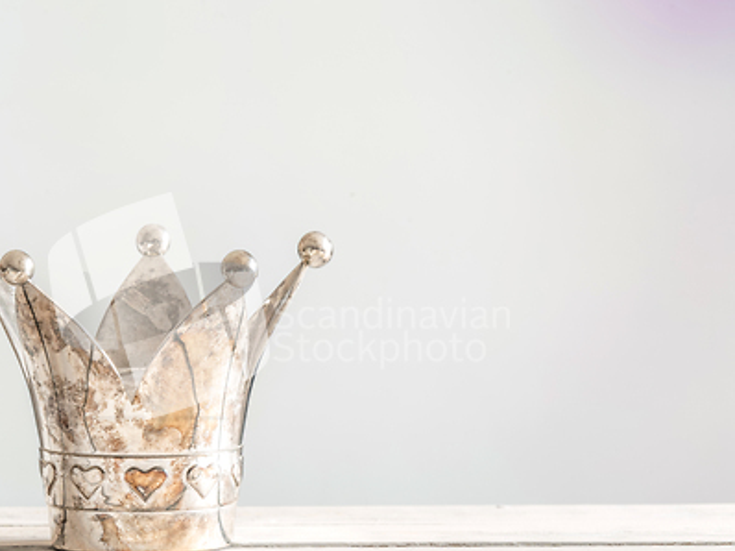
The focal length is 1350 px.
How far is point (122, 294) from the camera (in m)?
0.517
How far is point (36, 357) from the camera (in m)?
0.467
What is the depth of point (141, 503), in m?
0.460
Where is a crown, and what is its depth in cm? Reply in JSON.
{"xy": [141, 394], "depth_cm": 46.0}
